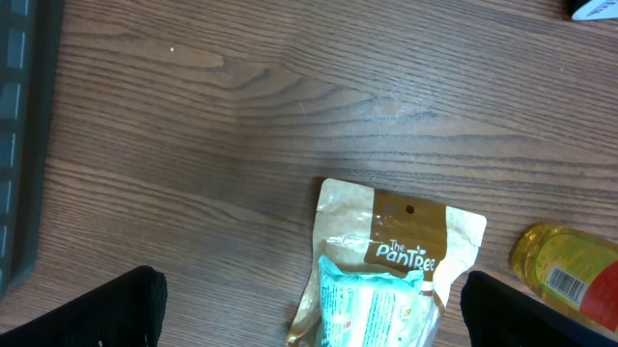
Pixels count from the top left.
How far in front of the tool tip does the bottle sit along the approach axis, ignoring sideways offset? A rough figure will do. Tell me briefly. 110 millimetres.
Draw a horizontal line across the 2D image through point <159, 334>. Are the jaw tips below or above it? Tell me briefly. The jaw tips appear above point <159, 334> in the 2D image.
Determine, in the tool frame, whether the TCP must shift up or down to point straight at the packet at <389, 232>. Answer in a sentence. You'd move down.
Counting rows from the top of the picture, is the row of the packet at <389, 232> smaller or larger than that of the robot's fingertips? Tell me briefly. The row number is smaller for the packet at <389, 232>.
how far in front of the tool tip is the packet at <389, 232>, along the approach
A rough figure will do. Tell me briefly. About 129 millimetres along the axis.
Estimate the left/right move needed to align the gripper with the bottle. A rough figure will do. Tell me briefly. 190 millimetres right, more or less.
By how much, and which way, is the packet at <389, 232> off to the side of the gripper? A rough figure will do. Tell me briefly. 63 millimetres right, roughly.
